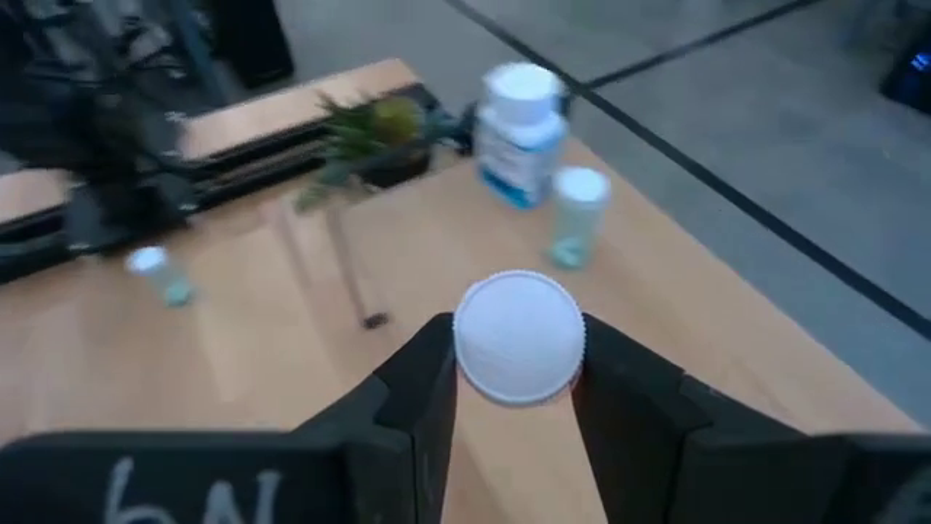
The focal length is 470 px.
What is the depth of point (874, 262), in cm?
156.4
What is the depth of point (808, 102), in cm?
215.9
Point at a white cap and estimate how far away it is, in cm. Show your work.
Position in the image: (518, 325)
Opposite edges: (518, 271), (518, 405)
Size in pixels = 405 − 271 = 134 px
Real size ≈ 2.6 cm
Distance from the camera = focal length × real size ÷ size in pixels = 470 × 2.6 ÷ 134 = 9.1 cm
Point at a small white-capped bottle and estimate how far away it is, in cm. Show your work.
Position in the image: (521, 122)
Opposite edges: (521, 63), (521, 207)
Size in pixels = 207 − 63 = 144 px
Real size ≈ 9.0 cm
Distance from the camera = focal length × real size ÷ size in pixels = 470 × 9.0 ÷ 144 = 29.4 cm
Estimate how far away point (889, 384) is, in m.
1.280
